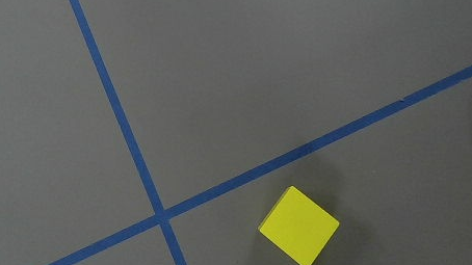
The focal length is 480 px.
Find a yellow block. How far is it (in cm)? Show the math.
Location: (298, 227)
Edges: (274, 207), (323, 246)
Size in pixels = √((323 − 274)² + (246 − 207)²) = 63 px
Physical size ≈ 5.2 cm
Distance from the camera = focal length × physical size ÷ size in pixels = 480 × 5.2 ÷ 63 = 39.6 cm
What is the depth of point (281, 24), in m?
0.525
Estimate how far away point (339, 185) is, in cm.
47.3
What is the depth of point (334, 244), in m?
0.459
